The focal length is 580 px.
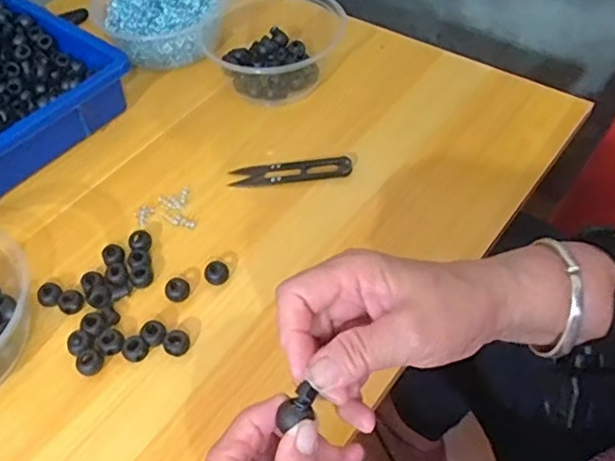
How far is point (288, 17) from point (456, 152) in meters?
0.241

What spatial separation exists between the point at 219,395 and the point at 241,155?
0.756 feet

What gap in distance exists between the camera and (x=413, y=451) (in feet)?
2.611

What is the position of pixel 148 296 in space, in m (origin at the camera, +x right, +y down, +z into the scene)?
(-0.119, 0.048, 0.423)

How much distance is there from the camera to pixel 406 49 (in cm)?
59.9

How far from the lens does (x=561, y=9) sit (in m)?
0.869

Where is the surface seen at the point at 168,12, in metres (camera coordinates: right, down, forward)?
(-0.143, -0.221, 0.575)

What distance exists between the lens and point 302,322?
0.278m

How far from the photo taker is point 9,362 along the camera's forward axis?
1.238 ft

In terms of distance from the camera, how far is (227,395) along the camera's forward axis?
373 mm

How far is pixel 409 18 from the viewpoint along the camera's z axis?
1.049m

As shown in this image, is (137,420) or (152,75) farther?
(152,75)

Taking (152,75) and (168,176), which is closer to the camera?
(168,176)

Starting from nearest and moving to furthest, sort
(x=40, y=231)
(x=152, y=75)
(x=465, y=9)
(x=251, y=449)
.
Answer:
(x=251, y=449) → (x=40, y=231) → (x=152, y=75) → (x=465, y=9)

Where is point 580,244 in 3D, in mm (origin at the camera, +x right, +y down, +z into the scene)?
(139, 7, 314)

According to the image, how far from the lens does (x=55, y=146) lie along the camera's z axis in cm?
50.4

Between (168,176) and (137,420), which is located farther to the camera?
(168,176)

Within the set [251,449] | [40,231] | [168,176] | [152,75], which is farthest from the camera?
[152,75]

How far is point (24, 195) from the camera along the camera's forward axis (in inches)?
19.42

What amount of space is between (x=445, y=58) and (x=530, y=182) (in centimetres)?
16.3

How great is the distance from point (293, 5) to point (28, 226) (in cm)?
34.9

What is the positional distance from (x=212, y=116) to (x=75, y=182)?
141 mm
